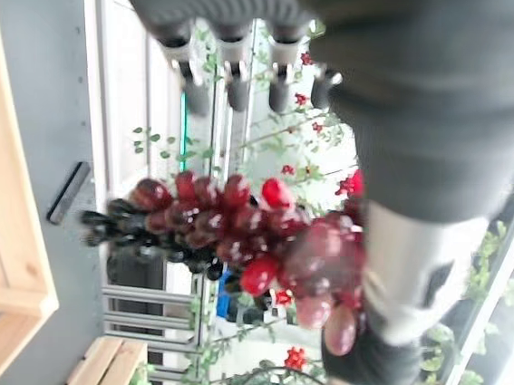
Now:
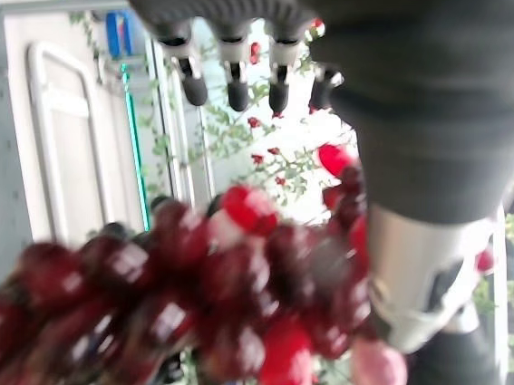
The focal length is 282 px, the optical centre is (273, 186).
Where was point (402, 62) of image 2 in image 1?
on the gripper
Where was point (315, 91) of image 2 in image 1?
on the gripper
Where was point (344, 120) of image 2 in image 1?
on the gripper
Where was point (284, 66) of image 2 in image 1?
on the gripper
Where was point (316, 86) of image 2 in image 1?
on the gripper
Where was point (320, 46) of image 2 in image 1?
on the gripper
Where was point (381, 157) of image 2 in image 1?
on the gripper
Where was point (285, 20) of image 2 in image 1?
on the gripper
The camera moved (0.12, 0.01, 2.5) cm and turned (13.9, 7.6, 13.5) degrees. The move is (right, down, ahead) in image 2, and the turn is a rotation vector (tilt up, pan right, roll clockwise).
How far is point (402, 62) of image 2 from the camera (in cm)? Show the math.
Same point in image 1: it moves with the camera, so can't triangulate
Depth: about 5.7 cm
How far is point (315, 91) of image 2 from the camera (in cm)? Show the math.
Same point in image 1: it moves with the camera, so can't triangulate
Depth: about 16.6 cm
